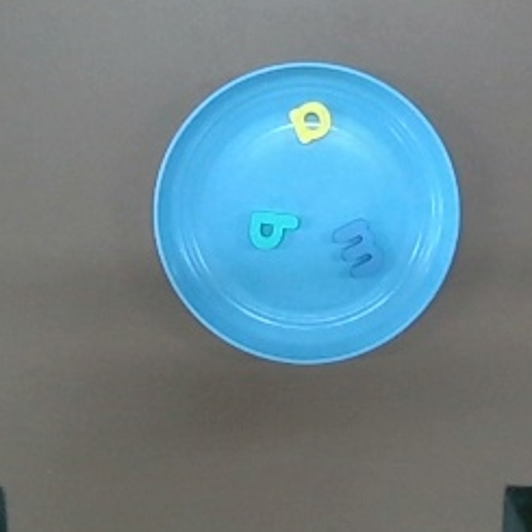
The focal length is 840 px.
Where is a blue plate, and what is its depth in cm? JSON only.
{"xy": [307, 194], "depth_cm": 56.3}
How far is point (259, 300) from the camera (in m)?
0.567
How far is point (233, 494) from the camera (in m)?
0.590
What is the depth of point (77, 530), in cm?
59.0
